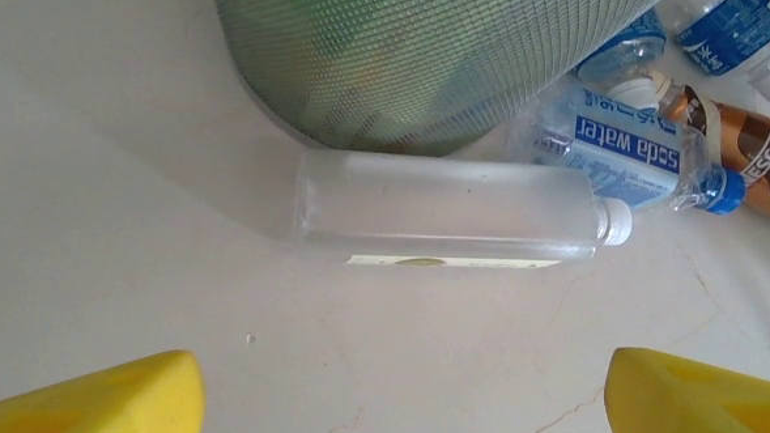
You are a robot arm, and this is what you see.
<question>Hey, the gripper's getting a bit close to the blue-labelled bottle at column 639, row 158 — which way should it scoot sideways to back off?
A) right B) left</question>
<answer>B)</answer>
<question>To end up at the brown bottle at column 753, row 145, should the long bottle at column 378, row 208 be nudged left or right?
A) right B) left</question>
<answer>A)</answer>
